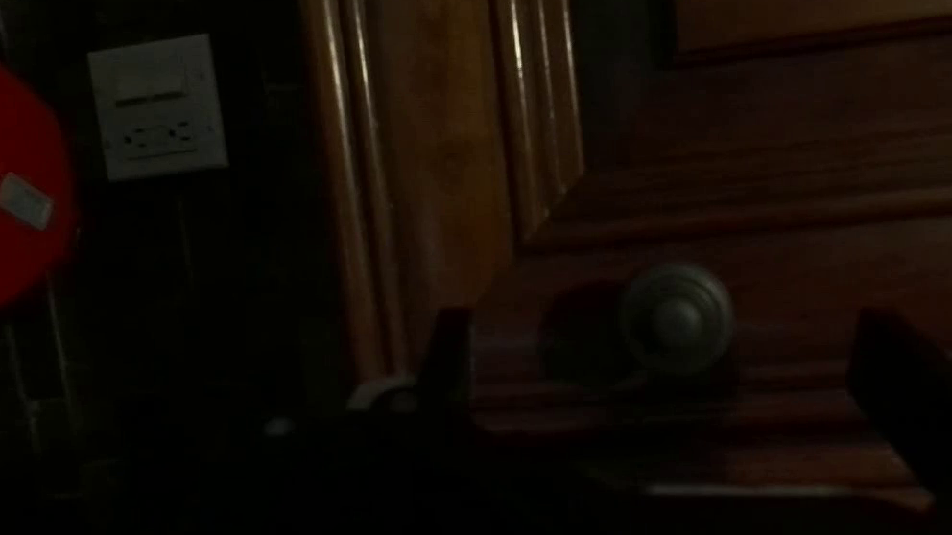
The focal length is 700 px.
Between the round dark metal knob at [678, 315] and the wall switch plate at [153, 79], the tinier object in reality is the round dark metal knob.
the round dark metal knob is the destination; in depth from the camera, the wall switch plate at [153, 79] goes closer
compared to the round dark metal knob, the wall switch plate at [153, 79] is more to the left in this shot.
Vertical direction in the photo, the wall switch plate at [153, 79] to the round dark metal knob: down.
